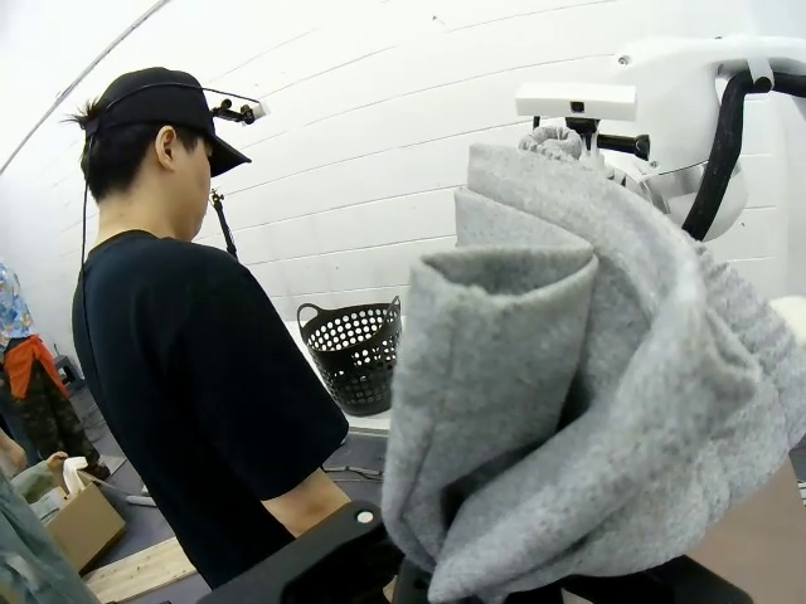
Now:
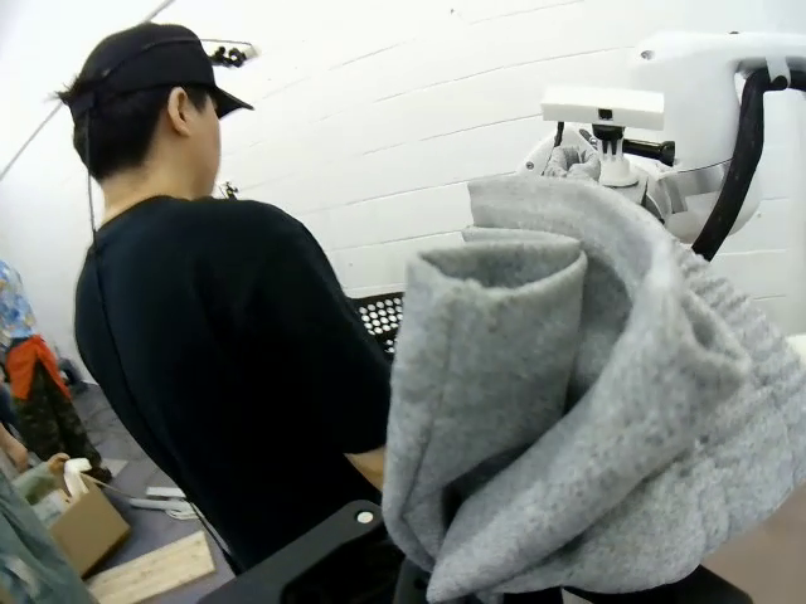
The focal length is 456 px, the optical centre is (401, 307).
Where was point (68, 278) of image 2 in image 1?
[66, 278]
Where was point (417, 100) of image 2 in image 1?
[399, 106]
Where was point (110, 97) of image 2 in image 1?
moved
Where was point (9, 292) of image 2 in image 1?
[7, 293]
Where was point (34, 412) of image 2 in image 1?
[33, 410]
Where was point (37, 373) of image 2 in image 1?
[35, 372]
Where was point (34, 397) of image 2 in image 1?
[32, 396]
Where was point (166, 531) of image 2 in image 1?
[161, 528]
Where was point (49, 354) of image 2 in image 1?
[47, 353]
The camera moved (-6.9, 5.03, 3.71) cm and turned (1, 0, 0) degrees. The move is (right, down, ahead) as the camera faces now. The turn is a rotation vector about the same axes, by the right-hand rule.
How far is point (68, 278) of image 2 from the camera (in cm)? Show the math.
Same point in image 1: (66, 278)
Lens distortion: too large to triangulate
Depth by eye: about 301.2 cm
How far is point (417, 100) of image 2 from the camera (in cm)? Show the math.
Same point in image 1: (399, 106)
Lens distortion: too large to triangulate
Depth by eye: about 165.0 cm
